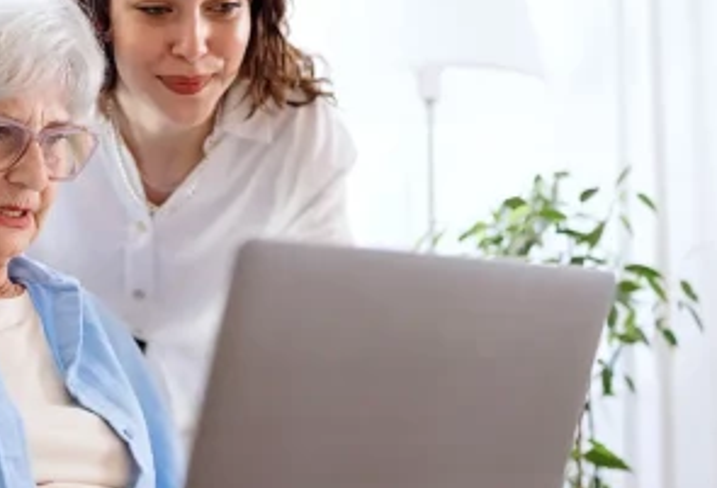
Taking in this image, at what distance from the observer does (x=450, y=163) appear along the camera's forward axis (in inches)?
110

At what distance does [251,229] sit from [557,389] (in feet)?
2.39

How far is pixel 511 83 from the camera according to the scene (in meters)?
2.72

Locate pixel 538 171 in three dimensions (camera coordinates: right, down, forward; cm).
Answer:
(29, -12, 271)

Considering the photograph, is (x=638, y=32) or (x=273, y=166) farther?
(x=638, y=32)

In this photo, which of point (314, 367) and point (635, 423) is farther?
point (635, 423)

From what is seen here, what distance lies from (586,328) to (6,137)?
1.78ft

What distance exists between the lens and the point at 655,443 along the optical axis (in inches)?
99.1

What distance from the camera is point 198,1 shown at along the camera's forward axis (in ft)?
5.60

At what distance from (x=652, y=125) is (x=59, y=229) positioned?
3.52ft

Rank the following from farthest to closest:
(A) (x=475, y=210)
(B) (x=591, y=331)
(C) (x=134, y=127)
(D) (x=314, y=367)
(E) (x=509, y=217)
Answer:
(A) (x=475, y=210) > (E) (x=509, y=217) > (C) (x=134, y=127) > (B) (x=591, y=331) > (D) (x=314, y=367)

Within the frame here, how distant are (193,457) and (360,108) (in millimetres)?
1742

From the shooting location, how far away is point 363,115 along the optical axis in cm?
263

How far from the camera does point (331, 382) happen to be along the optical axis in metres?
0.97

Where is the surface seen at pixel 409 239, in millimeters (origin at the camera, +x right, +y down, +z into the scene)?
(81, -8, 2681)

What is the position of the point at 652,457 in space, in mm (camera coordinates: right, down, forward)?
(438, 320, 2523)

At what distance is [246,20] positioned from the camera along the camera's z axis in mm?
1755

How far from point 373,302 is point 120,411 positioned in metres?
0.53

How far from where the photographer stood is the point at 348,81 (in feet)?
8.48

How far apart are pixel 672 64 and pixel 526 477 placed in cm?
152

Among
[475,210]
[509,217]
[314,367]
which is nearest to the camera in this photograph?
[314,367]

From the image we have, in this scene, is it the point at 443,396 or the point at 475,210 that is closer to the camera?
the point at 443,396

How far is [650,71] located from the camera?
2.52 meters
